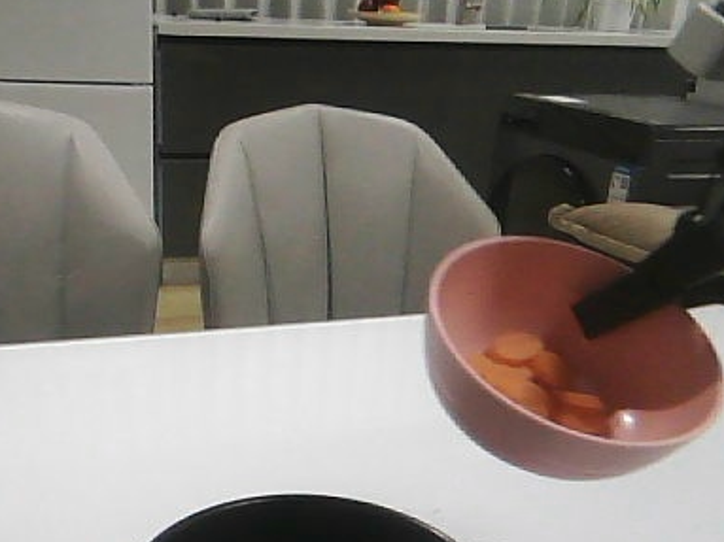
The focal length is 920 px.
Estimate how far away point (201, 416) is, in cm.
77.2
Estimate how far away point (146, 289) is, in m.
1.271
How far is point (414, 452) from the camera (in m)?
0.732
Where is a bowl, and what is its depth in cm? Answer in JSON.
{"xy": [655, 372], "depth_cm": 44.1}
